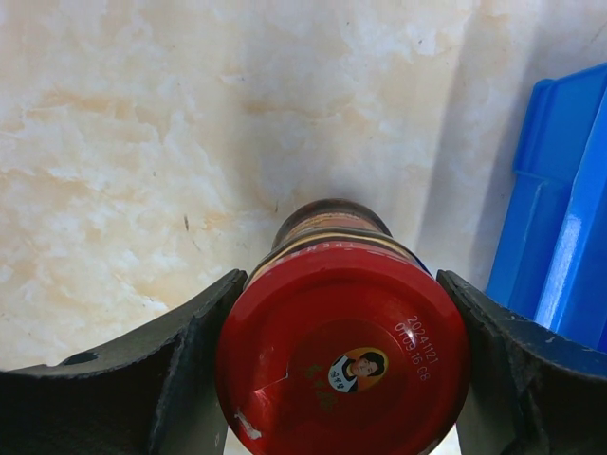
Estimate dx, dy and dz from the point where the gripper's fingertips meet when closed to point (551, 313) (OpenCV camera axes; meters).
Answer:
(0.091, 0.017, 0.016)

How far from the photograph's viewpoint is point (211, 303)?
0.11 metres

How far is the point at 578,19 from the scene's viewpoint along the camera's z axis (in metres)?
0.22

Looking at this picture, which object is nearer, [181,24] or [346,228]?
[346,228]

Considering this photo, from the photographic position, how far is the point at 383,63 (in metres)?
0.23

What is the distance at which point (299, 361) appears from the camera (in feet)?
0.33

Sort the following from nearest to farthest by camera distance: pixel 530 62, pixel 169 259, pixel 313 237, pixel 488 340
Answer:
pixel 488 340 → pixel 313 237 → pixel 530 62 → pixel 169 259

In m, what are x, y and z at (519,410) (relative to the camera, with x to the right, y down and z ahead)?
(0.042, 0.036, 0.076)

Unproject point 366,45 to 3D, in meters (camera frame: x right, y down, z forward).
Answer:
(0.036, -0.104, 0.229)

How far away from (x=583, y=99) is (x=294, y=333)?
0.17 m

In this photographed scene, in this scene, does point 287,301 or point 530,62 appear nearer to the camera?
point 287,301

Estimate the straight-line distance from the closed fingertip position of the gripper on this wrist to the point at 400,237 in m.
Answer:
0.11

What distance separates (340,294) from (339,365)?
18 mm

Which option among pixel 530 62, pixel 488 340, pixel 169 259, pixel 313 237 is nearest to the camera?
pixel 488 340

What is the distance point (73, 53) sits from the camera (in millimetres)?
244

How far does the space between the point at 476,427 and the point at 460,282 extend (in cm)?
4.1

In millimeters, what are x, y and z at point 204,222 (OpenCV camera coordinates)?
(-60, -3, 257)

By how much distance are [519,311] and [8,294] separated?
30.3 cm

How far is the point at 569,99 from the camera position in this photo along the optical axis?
0.18 m

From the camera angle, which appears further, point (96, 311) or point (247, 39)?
point (96, 311)

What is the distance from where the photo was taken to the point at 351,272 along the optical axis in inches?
3.84

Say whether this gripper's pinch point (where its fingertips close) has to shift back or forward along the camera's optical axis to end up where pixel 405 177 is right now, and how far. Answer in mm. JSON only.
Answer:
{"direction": "forward", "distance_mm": 93}

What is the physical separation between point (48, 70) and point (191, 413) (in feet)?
0.78

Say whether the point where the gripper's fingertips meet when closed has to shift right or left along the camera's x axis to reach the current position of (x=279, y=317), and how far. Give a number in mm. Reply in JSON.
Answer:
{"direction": "left", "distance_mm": 20}

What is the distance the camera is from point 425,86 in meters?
0.23

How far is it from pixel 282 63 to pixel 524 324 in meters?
0.20

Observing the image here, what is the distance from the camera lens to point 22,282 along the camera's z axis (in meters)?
0.27
